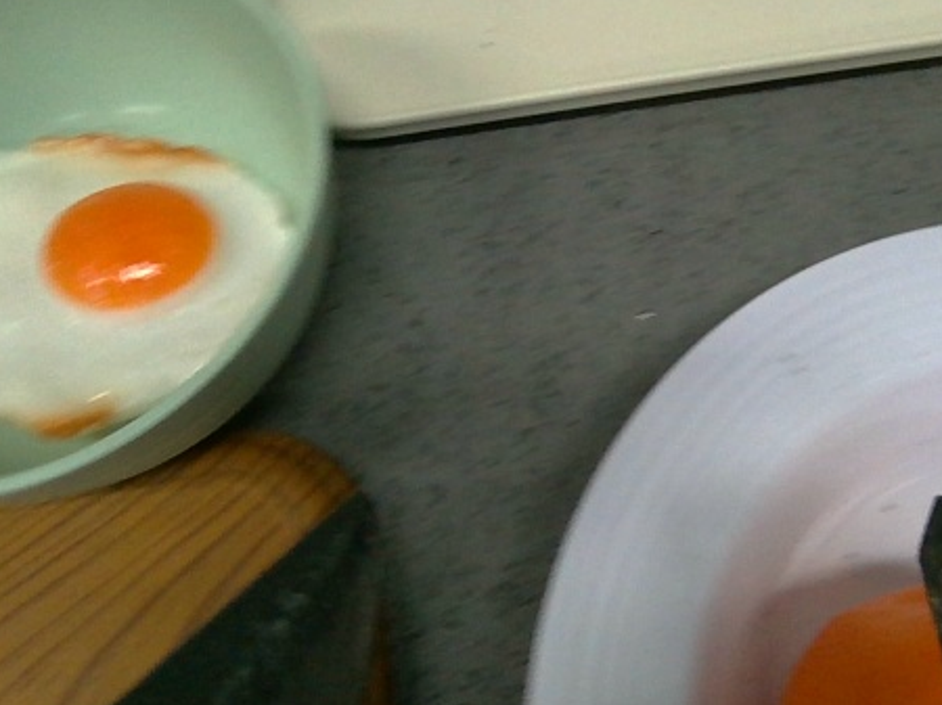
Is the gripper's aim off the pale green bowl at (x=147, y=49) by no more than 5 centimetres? No.
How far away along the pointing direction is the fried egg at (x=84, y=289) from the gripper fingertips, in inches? Approx. 3.8 inches.
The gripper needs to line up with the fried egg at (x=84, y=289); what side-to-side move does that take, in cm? Left: 12.1 centimetres.
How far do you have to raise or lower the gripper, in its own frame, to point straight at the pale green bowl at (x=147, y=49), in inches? Up: 1.3 inches.
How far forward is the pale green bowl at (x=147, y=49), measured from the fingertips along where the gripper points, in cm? Approx. 14.1 centimetres.
